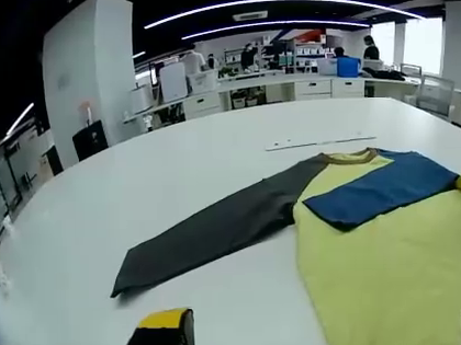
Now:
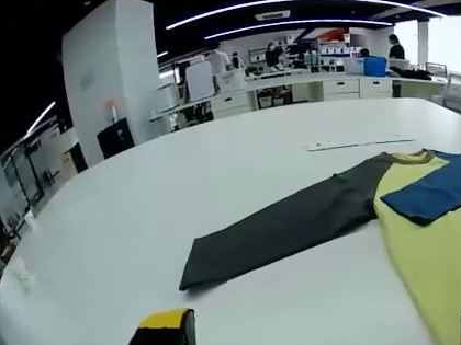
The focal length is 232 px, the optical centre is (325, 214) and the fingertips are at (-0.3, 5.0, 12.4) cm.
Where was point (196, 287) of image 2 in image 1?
[126, 294]
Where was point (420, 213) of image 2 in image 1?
[343, 217]
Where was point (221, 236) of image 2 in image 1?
[151, 243]
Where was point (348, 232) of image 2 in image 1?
[266, 238]
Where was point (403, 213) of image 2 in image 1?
[324, 217]
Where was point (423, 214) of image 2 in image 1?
[345, 218]
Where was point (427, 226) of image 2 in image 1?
[350, 231]
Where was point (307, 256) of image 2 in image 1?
[227, 262]
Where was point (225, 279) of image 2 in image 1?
[151, 286]
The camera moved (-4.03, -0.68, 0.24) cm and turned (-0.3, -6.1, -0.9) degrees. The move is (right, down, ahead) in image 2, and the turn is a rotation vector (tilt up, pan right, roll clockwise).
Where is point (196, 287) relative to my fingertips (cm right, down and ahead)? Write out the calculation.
Same point in image 1: (126, 294)
Lens distortion: too large to triangulate
Depth ≈ 25.0 cm
Right of the camera ≈ -16.3 cm
Down from the camera ≈ 9.3 cm
From the fingertips = (right, down, depth) - fingertips = (-16.3, 9.3, 25.0) - (-0.3, 5.0, 12.4) = (-16.0, 4.3, 12.6) cm
Would closing now pinch that exact spot? no
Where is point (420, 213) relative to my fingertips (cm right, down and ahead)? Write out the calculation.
Same point in image 1: (343, 217)
Lens distortion: too large to triangulate
Depth ≈ 33.0 cm
Right of the camera ≈ 14.4 cm
Down from the camera ≈ -0.3 cm
From the fingertips = (right, down, depth) - fingertips = (14.4, -0.3, 33.0) - (-0.3, 5.0, 12.4) = (14.7, -5.3, 20.6) cm
Would closing now pinch that exact spot? no
